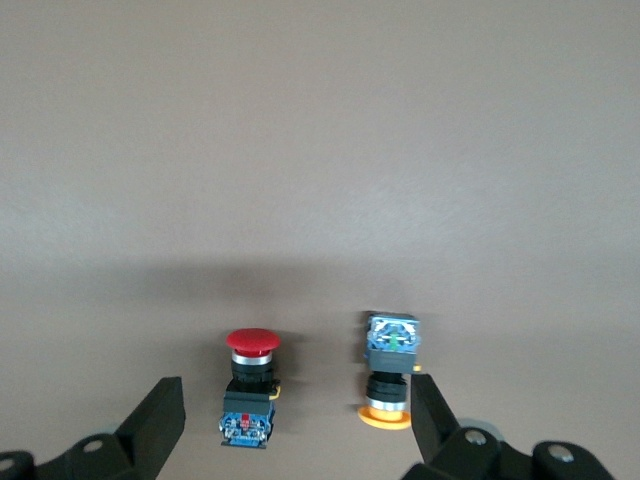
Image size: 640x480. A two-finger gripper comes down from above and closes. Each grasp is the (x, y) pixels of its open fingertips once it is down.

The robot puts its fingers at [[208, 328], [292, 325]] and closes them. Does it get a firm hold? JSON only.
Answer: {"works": false, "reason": "slips"}

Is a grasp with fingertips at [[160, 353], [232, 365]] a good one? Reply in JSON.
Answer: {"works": false, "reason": "finger_hits_object"}

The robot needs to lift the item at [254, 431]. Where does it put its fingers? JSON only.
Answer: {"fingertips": [[216, 380], [296, 385]]}

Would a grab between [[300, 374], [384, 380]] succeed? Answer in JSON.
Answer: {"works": false, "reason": "finger_hits_object"}

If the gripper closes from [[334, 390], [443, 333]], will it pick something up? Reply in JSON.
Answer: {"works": true}

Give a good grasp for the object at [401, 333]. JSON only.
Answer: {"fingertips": [[347, 361], [423, 367]]}

